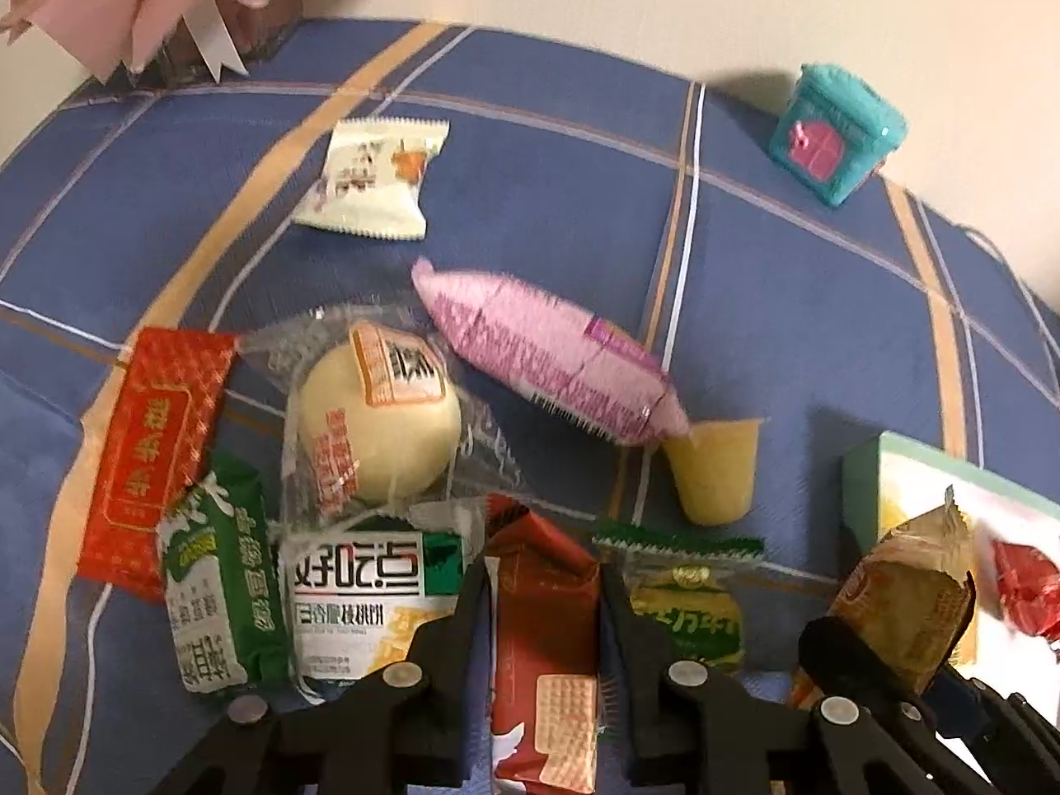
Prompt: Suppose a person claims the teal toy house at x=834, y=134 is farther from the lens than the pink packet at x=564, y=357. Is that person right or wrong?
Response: right

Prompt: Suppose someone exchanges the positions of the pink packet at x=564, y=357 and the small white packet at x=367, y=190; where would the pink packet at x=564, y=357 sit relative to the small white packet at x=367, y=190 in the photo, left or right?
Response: left

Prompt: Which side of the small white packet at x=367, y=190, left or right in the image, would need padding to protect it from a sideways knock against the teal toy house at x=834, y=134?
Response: right

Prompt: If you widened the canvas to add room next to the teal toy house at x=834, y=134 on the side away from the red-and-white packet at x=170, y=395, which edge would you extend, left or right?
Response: right

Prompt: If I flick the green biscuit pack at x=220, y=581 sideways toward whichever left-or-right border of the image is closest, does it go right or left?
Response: left

